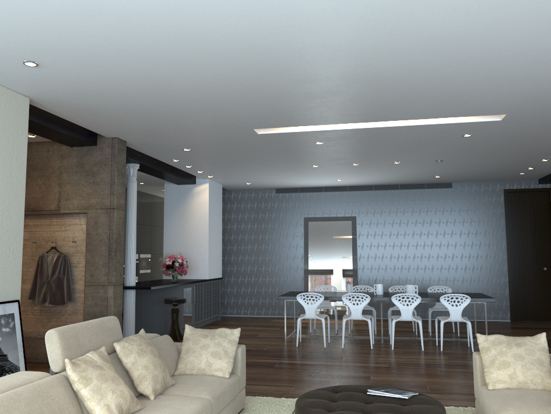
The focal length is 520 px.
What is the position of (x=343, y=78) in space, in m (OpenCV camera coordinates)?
(0.62, -1.17, 4.72)

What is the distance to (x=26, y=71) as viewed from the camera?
14.6 feet

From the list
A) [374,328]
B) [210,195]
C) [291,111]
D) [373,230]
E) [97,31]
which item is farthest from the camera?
[373,230]

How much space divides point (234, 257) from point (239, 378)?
7847 millimetres

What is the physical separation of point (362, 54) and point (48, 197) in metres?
4.92

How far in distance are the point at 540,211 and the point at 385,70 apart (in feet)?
27.1

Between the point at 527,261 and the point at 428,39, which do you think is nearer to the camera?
the point at 428,39

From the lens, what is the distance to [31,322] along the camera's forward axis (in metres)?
7.05

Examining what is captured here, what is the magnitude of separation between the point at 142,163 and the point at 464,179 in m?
6.78

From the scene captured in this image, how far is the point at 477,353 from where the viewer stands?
14.0 ft

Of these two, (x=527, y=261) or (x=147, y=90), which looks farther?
(x=527, y=261)

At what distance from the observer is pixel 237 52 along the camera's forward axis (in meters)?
4.09

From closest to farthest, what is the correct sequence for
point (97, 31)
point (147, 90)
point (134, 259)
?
point (97, 31) < point (147, 90) < point (134, 259)

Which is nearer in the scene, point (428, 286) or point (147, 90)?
point (147, 90)

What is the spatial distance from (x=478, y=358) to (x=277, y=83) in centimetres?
294

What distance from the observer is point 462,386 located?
5.54 metres

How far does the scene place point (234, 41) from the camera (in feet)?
12.7

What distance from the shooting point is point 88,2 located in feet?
10.7

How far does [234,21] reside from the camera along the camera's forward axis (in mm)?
3545

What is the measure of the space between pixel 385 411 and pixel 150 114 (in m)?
4.02

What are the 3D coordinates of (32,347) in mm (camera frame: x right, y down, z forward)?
(-3242, 1870, 6894)

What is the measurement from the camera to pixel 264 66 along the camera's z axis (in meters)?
4.41

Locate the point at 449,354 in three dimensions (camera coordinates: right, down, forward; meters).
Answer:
(2.45, 2.08, 7.34)
